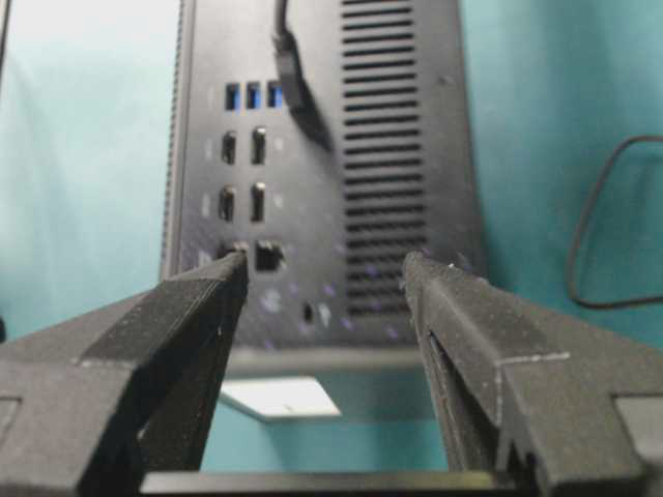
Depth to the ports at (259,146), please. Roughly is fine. 263 millimetres.
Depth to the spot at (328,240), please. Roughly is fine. 244 millimetres.
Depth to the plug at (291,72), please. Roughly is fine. 241 millimetres.
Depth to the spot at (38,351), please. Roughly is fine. 89 millimetres.
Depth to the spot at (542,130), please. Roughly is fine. 457 millimetres.
